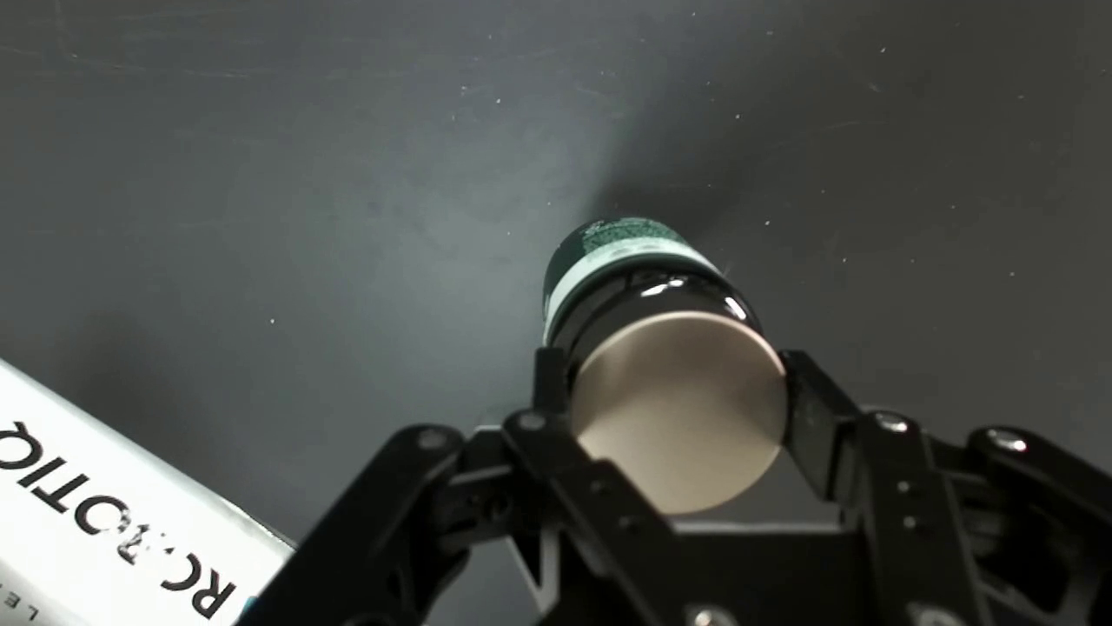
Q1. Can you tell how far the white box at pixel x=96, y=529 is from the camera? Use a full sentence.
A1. Measured from the camera, the white box at pixel x=96, y=529 is 36.9 centimetres away.

